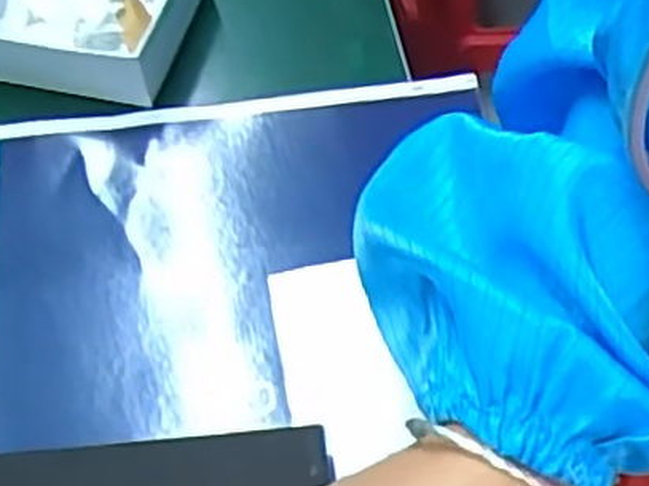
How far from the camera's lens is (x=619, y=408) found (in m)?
0.263

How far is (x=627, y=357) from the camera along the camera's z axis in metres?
0.264

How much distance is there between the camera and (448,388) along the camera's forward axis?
0.948ft

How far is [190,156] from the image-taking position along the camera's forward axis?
0.485 meters

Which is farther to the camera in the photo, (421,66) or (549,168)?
(421,66)

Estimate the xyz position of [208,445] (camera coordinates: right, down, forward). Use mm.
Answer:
(-45, 78, 389)

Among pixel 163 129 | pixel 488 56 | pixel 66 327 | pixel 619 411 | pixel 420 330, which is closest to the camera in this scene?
pixel 619 411

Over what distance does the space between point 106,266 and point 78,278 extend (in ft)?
0.043

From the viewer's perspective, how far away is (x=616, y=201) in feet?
0.881

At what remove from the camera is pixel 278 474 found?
383 millimetres

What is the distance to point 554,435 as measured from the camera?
10.57 inches

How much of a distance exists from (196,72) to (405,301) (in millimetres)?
231

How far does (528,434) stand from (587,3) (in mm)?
120

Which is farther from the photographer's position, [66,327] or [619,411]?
[66,327]

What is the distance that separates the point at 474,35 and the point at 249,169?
33.92 inches

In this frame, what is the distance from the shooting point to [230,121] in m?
0.492

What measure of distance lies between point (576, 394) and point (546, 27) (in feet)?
0.350

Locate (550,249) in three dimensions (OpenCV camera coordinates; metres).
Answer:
(0.061, 0.002, 0.271)

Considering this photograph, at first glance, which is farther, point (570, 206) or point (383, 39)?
point (383, 39)

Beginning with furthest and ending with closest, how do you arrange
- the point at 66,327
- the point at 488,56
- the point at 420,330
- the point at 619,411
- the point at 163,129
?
the point at 488,56
the point at 163,129
the point at 66,327
the point at 420,330
the point at 619,411

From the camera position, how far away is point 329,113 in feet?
1.624

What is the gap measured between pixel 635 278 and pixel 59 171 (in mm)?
300

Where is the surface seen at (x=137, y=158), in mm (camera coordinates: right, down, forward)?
(-89, -40, 482)
